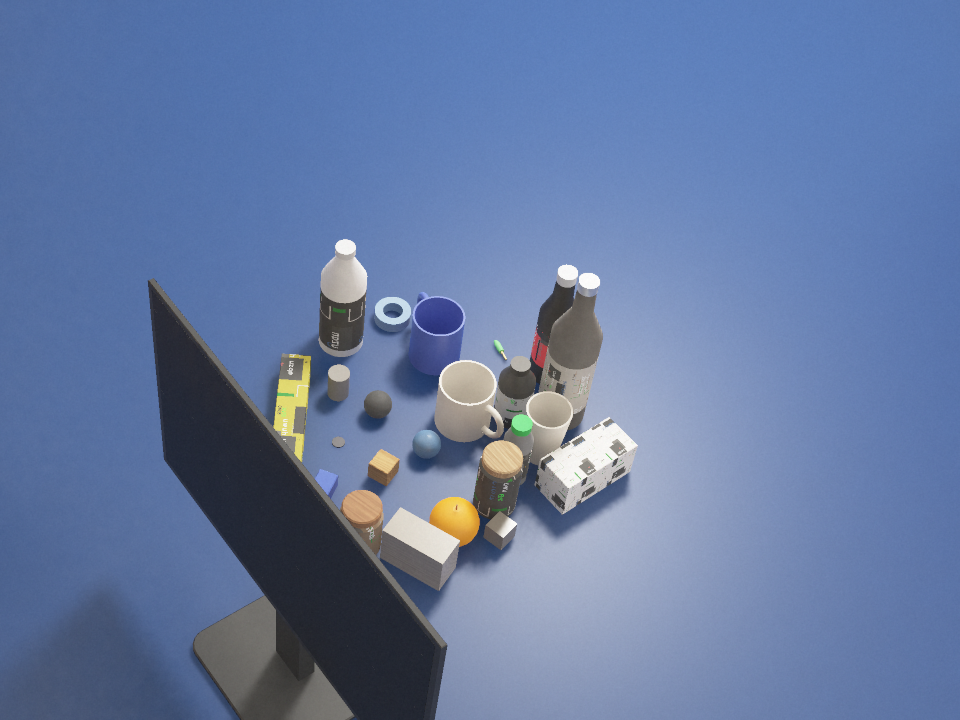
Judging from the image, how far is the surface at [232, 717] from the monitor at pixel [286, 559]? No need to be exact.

About 0.3 meters.

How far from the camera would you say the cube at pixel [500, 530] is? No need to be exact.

About 2.3 meters.

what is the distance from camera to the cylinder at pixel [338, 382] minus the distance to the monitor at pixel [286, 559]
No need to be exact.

About 0.5 meters.

